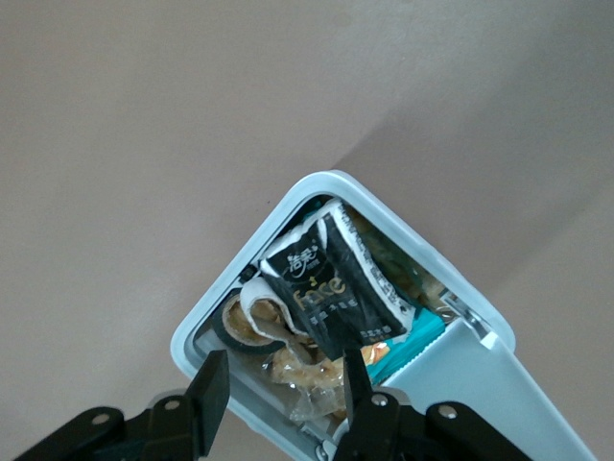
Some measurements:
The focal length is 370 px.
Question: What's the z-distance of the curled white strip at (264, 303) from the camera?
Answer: It's about 0.202 m away.

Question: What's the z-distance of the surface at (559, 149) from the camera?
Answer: It's about 0.280 m away.

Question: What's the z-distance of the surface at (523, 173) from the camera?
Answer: It's about 0.287 m away.

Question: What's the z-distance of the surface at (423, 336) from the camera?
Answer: It's about 0.207 m away.

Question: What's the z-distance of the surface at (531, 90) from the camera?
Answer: It's about 0.275 m away.

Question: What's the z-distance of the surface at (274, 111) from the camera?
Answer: It's about 0.301 m away.

